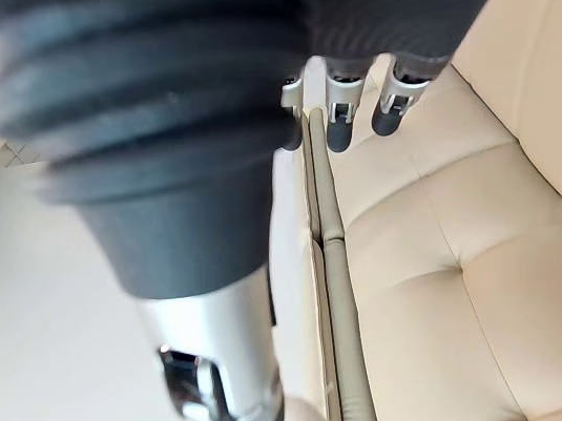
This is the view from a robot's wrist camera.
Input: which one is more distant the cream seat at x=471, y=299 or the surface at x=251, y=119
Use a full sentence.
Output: Looking at the cream seat at x=471, y=299 and the surface at x=251, y=119, the one further back is the cream seat at x=471, y=299.
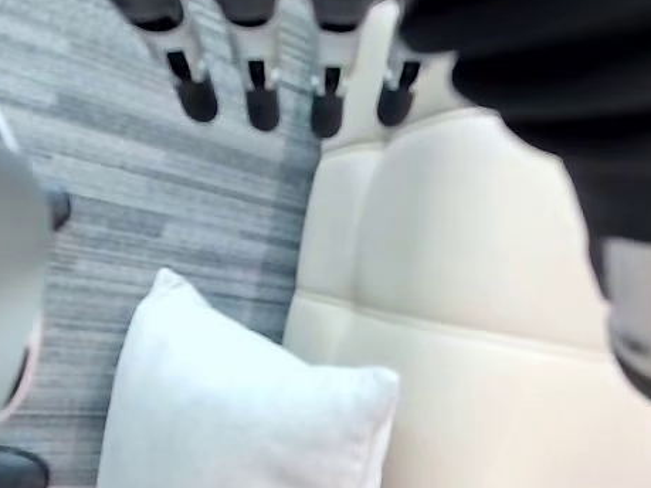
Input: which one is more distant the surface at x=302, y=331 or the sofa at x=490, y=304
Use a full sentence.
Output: Looking at the surface at x=302, y=331 and the sofa at x=490, y=304, the one further back is the surface at x=302, y=331.
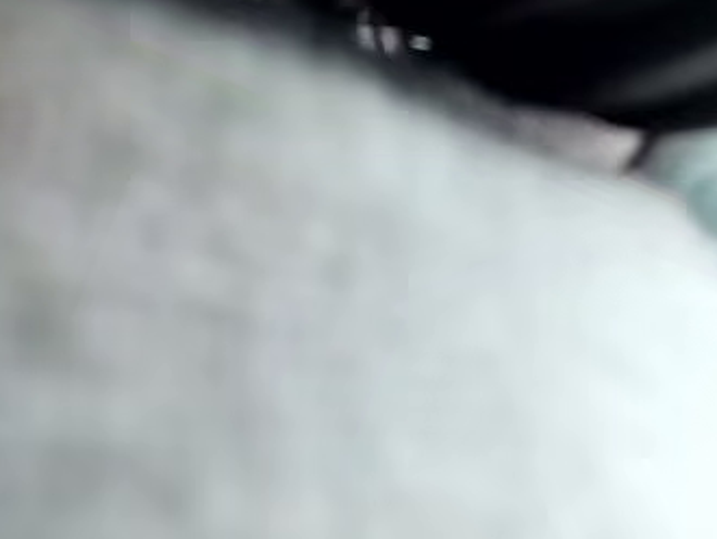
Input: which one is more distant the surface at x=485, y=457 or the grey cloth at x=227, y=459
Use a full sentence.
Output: Looking at the surface at x=485, y=457 and the grey cloth at x=227, y=459, the one further back is the surface at x=485, y=457.
